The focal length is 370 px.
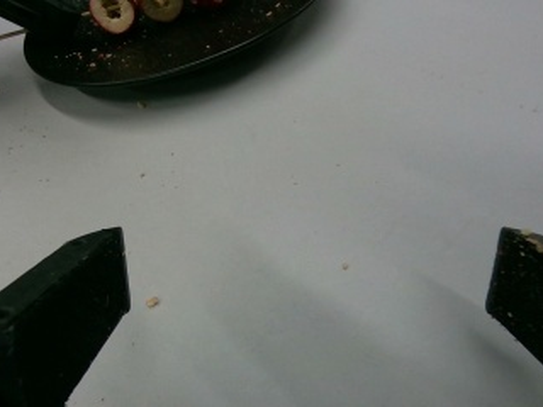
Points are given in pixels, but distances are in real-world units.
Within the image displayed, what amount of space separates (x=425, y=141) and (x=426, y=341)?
0.080 m

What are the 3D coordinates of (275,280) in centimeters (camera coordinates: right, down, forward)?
(0.1, 2.6, 12.6)

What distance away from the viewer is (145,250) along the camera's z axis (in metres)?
0.144

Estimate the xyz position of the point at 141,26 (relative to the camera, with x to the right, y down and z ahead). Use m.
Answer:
(-0.084, -0.115, 0.238)

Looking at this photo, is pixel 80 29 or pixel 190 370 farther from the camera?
pixel 80 29

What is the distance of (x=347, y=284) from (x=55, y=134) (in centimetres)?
18.0

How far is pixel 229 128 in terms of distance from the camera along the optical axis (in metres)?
0.178

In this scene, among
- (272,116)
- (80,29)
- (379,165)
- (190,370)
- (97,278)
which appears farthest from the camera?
(80,29)

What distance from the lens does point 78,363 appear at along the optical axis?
0.070 metres

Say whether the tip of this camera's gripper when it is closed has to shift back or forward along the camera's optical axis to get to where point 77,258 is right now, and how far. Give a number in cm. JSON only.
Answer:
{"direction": "back", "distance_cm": 3.9}

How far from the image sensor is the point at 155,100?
0.204 meters

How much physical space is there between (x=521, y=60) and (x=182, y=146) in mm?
160

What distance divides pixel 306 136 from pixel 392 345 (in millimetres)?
93

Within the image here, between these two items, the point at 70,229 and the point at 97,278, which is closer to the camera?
the point at 97,278

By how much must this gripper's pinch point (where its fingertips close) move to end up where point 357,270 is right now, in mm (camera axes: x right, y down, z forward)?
(19, 14, 10)

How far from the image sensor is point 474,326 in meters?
0.105

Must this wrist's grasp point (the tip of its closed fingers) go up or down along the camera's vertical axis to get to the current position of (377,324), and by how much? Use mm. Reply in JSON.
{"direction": "down", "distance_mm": 28}

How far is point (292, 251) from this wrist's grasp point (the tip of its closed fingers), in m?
0.021

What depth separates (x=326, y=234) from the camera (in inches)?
5.20

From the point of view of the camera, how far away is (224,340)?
0.117 metres

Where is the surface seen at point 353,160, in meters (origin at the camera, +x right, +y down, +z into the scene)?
(0.034, -0.018, 0.150)

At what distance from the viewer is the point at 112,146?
18.7 cm

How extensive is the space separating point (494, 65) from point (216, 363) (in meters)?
0.172

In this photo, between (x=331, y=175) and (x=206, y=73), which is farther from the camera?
(x=206, y=73)

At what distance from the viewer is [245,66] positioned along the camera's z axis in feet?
0.675

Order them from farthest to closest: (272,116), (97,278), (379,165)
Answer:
(272,116) > (379,165) > (97,278)

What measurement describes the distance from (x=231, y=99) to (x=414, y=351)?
0.143 m
